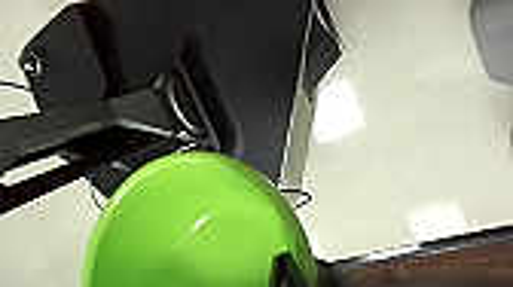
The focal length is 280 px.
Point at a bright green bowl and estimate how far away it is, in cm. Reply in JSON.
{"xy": [200, 224], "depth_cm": 20.0}
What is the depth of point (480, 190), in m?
0.686
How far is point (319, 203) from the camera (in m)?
0.807
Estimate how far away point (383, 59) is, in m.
0.677
